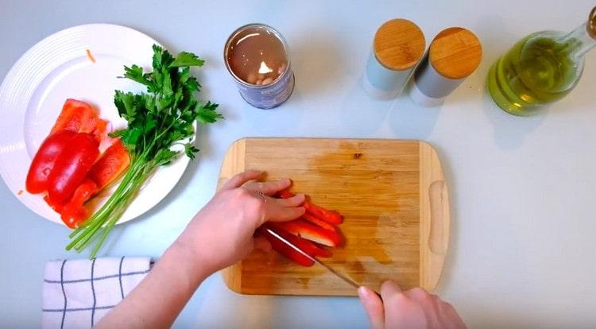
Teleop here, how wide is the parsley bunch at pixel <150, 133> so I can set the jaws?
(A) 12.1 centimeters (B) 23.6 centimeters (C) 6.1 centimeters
A
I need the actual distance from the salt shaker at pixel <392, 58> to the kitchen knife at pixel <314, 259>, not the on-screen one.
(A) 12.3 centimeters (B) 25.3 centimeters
B
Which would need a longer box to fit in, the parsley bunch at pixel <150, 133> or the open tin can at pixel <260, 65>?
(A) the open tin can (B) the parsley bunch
B
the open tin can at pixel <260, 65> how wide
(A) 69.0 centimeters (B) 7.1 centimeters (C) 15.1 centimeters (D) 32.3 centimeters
B
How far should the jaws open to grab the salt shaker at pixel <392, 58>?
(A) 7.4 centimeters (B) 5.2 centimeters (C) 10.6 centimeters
B
